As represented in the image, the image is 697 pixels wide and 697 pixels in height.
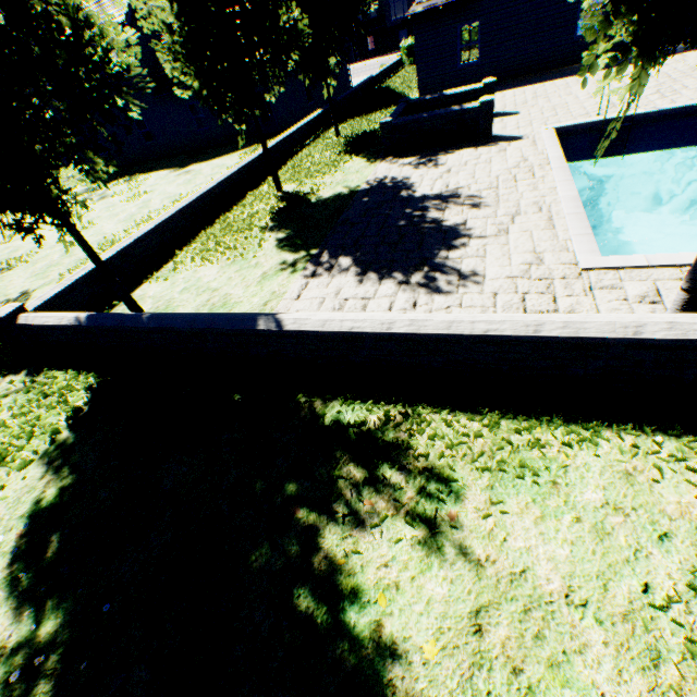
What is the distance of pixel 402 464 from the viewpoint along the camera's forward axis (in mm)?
3656

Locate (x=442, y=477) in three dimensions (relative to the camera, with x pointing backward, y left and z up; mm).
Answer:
(-3326, -899, -1232)

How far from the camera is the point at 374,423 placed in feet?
13.3

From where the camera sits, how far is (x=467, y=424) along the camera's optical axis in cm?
383

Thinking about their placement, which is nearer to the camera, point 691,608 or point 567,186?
point 691,608

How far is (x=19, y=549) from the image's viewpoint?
13.0 feet

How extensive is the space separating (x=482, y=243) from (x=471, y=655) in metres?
6.02

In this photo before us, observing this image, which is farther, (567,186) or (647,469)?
(567,186)

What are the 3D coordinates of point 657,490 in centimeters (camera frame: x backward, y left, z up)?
(-296, -262, -121)

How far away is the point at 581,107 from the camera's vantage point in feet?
37.2

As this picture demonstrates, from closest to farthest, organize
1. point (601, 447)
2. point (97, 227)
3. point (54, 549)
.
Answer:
point (601, 447) < point (54, 549) < point (97, 227)

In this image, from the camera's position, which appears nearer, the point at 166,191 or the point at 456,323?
the point at 456,323

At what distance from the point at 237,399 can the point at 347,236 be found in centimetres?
485

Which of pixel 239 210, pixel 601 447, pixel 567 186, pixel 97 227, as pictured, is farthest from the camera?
pixel 97 227

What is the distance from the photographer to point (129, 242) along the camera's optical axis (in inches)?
356

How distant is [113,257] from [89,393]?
4.41 m

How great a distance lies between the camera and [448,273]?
6043 mm

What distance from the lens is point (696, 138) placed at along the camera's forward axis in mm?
9602

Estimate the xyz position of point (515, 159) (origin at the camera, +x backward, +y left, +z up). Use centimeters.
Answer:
(-926, -444, 502)

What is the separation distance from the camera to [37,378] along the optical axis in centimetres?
662

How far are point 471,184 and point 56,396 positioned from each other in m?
9.85

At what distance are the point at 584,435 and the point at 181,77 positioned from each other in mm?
12492

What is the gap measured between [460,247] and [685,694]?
6.01 metres
